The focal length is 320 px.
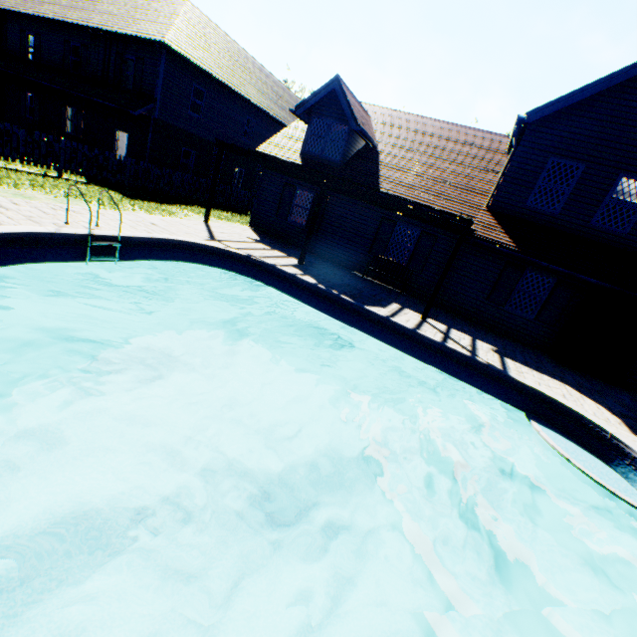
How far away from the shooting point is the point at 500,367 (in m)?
8.09

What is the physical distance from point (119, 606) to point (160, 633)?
1.87 feet

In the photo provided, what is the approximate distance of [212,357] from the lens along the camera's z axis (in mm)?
8922

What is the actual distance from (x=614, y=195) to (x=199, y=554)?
19966mm

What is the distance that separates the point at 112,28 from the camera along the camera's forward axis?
1781 centimetres

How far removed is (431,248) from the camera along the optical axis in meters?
12.7

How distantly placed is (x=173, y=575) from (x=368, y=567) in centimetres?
287

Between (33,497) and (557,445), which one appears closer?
(33,497)

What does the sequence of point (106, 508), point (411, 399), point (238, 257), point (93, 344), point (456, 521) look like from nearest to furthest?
point (106, 508), point (456, 521), point (93, 344), point (411, 399), point (238, 257)

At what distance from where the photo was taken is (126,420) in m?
6.06

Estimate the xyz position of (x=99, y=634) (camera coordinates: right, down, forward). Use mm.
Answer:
(-2359, 3397, 3424)

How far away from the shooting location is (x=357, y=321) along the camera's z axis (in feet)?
30.4

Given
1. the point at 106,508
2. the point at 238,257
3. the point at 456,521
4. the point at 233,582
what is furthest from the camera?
the point at 238,257

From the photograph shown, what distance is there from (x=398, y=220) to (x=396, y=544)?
11175mm

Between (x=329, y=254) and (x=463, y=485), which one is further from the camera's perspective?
(x=329, y=254)

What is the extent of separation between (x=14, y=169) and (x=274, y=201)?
9.37 metres

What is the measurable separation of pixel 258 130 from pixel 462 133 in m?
15.8

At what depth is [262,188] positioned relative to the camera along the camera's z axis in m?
15.5

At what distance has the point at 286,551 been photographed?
4824mm

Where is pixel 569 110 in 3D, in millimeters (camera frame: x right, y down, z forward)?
(8045, -6643, 10195)

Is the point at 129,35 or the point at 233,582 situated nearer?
the point at 233,582

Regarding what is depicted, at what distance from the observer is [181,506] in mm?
4938

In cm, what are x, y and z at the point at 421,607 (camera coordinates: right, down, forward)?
(146, 410, 452)
